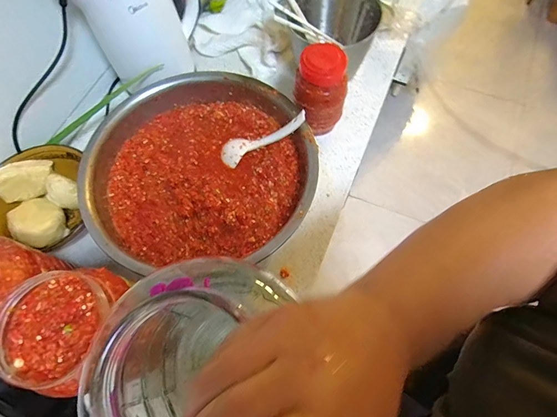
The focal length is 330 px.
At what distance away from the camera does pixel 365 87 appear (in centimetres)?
72.2

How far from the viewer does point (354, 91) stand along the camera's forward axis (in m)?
0.71

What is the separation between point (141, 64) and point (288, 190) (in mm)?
392

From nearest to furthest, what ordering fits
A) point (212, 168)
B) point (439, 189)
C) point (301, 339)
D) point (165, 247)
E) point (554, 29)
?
point (301, 339) < point (165, 247) < point (212, 168) < point (439, 189) < point (554, 29)

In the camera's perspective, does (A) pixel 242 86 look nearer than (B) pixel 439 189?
Yes

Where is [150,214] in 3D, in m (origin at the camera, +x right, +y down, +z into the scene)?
(-0.211, 0.011, 0.551)

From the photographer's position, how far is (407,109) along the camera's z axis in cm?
168.0

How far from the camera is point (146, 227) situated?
54.1 cm

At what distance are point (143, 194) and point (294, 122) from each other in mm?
280

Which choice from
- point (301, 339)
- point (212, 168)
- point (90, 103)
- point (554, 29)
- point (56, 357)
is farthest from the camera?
point (554, 29)

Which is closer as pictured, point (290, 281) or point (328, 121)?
point (290, 281)

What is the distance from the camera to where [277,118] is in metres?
0.60

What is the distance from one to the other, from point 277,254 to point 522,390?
40.7 centimetres

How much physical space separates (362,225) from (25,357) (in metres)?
1.25

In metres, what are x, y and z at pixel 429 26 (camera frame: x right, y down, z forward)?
(0.583, -0.700, 1.288)

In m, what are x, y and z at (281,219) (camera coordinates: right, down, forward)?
(0.005, 0.018, 0.544)

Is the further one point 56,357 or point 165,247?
point 165,247

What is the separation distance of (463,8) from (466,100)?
0.50 m

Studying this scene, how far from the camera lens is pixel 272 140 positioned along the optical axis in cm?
57.4

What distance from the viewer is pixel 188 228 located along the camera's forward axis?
0.54 meters

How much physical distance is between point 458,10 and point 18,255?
4.935ft

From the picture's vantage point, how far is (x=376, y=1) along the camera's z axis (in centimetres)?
65.0

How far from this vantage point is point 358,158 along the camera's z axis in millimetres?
659
